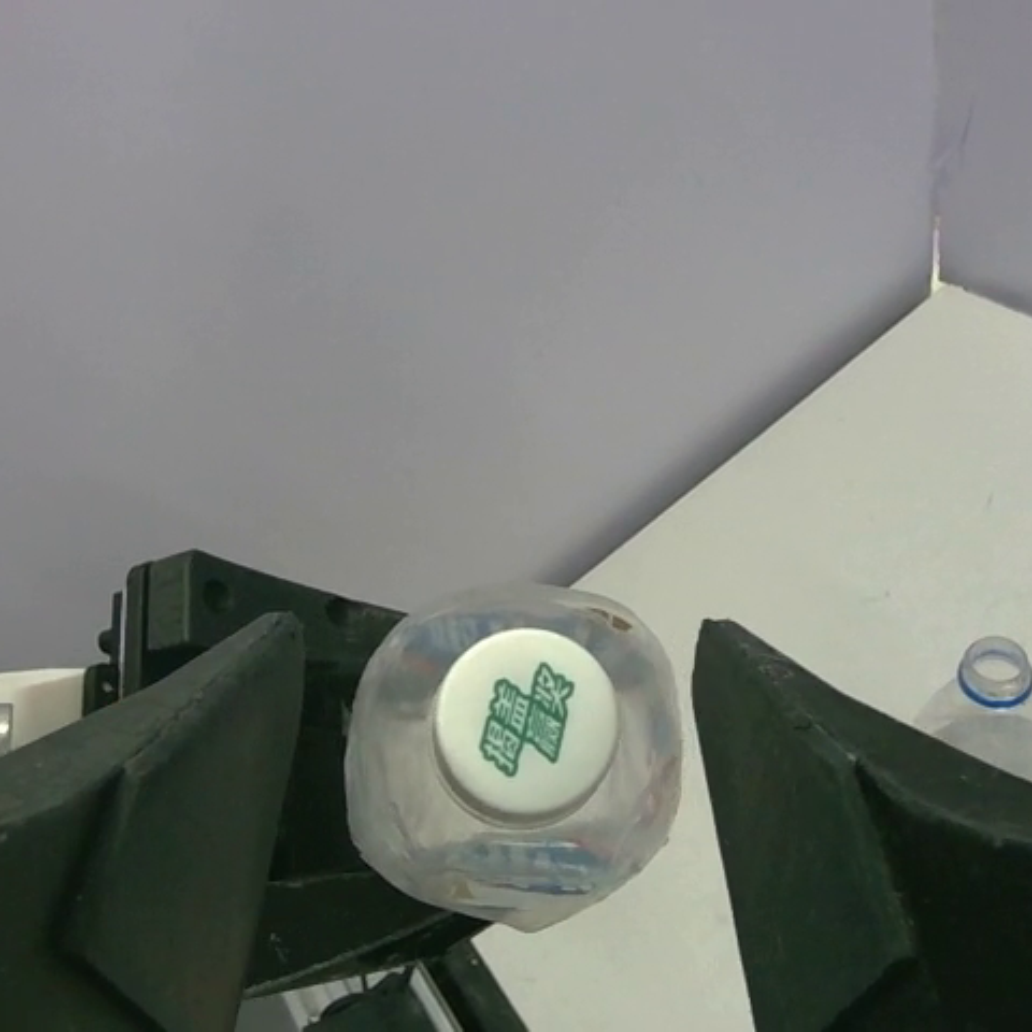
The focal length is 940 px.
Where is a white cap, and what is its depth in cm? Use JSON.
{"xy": [523, 710], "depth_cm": 15.3}
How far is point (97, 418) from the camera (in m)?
0.513
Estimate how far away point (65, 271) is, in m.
0.467
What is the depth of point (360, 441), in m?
0.616
